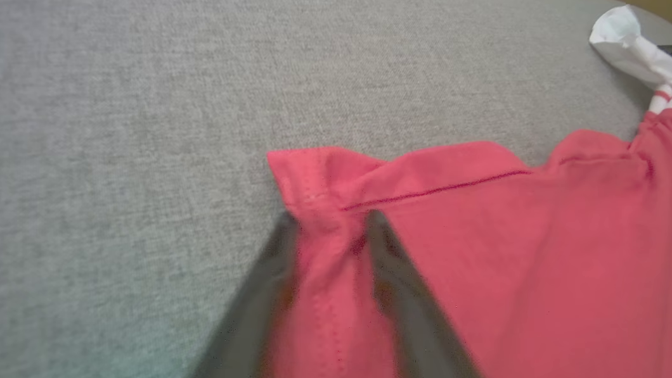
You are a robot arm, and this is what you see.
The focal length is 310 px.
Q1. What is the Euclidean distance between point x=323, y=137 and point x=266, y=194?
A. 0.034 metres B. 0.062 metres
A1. A

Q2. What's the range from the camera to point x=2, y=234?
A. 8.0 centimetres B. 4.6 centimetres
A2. A

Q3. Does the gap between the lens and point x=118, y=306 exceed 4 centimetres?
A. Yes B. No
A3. A

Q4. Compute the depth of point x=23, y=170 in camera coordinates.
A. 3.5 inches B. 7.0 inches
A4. A

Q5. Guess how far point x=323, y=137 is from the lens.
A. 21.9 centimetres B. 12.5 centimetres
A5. B

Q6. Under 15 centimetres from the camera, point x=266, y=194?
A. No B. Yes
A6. B

